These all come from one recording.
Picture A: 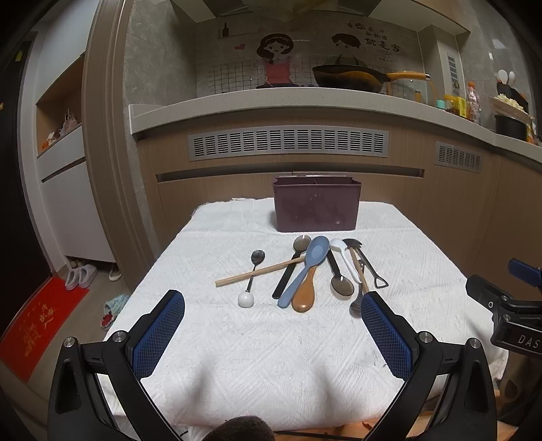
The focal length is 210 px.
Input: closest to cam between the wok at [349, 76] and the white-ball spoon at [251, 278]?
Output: The white-ball spoon.
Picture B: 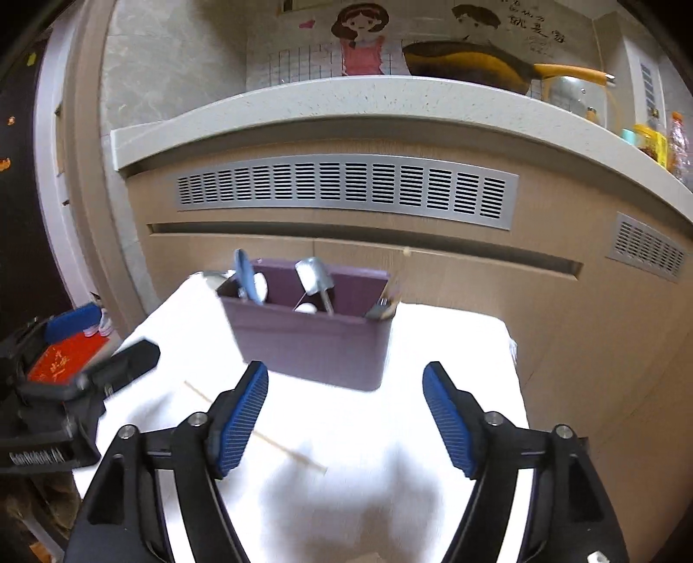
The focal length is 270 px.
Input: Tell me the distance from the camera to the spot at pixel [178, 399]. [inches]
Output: 10.2 inches.
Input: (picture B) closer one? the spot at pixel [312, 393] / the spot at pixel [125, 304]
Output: The spot at pixel [312, 393].
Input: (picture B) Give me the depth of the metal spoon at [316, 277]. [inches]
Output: 11.4 inches.
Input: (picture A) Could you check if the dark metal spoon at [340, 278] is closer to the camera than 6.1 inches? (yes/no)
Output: No.
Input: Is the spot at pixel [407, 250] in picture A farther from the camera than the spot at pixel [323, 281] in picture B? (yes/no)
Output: Yes.
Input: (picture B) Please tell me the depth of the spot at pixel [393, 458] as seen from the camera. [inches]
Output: 8.4 inches.
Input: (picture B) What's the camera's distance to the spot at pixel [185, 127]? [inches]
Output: 12.7 inches.
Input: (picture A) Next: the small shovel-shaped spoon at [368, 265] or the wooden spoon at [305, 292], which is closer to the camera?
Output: The wooden spoon.
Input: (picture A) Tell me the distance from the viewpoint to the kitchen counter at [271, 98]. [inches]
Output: 18.2 inches.
